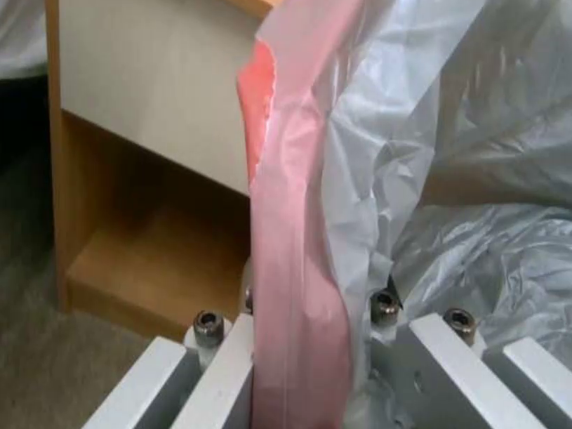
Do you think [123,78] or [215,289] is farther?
[215,289]

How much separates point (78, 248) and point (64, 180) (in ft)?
0.40

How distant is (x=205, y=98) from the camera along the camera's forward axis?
13.50 inches

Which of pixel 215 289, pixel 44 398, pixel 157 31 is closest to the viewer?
pixel 157 31

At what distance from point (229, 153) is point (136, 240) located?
286mm

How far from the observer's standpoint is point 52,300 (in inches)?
20.50

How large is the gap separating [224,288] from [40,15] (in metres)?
0.37

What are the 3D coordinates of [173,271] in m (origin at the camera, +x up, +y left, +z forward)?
(-0.070, 0.186, 0.559)

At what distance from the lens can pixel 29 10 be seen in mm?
365

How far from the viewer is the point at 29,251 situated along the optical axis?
0.55 meters

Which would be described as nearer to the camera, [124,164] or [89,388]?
[89,388]

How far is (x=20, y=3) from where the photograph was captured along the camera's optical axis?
35.4 cm

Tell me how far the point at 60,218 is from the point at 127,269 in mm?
118

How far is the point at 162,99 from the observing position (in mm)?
349

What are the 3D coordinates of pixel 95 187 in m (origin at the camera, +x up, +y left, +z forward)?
(0.031, 0.285, 0.505)

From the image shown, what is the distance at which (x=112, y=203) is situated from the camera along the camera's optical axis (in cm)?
58.2

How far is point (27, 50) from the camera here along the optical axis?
0.37 m
